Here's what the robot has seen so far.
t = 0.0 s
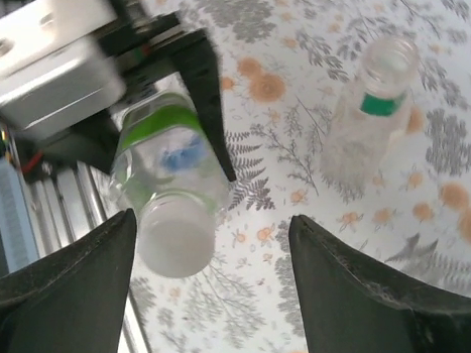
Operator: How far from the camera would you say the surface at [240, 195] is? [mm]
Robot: 473 millimeters
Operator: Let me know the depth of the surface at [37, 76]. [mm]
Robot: 130 millimeters
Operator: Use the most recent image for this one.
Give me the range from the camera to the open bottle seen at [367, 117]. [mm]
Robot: 337 millimeters
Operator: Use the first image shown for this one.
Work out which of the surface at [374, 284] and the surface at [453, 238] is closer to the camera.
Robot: the surface at [374, 284]
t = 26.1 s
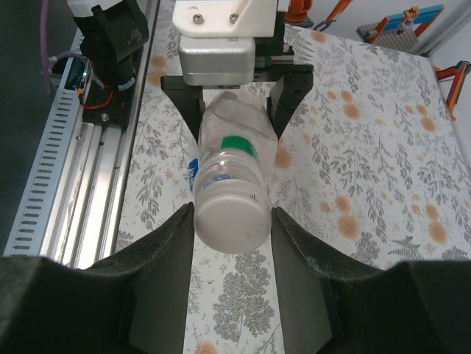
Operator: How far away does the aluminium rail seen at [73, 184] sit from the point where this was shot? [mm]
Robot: 426 millimeters
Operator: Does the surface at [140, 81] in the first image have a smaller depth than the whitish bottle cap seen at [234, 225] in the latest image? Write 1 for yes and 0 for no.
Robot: 0
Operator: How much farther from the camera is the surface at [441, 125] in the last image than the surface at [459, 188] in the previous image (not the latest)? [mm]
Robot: 232 millimeters
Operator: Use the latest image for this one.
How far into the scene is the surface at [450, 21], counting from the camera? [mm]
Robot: 742 millimeters
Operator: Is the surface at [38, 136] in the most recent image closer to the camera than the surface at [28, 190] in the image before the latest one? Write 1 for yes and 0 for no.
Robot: 1
